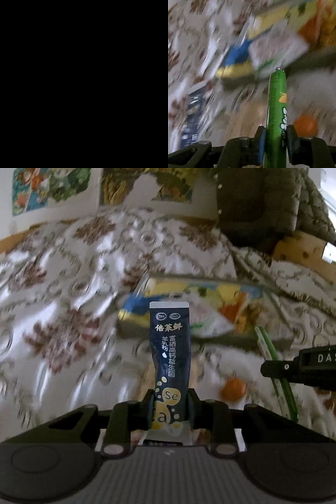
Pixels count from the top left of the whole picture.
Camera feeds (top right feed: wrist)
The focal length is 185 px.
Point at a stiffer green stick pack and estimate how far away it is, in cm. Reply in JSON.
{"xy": [277, 113], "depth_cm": 13.9}
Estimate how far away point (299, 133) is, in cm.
23.4
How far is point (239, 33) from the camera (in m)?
0.54
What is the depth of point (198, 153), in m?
0.08
